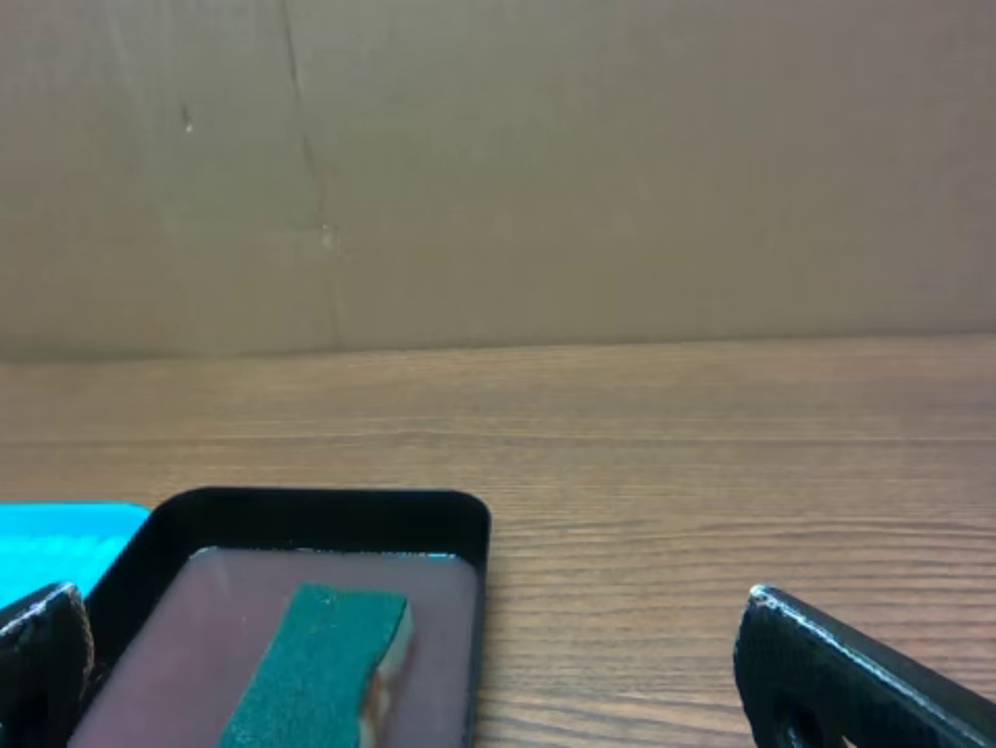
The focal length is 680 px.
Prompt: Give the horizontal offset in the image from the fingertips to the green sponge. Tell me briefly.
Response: Best guess: 3.7 centimetres to the left.

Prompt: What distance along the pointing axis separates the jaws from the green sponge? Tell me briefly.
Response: Close to 11.5 centimetres.

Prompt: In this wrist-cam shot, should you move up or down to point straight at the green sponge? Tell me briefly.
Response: Down, toward the green sponge.

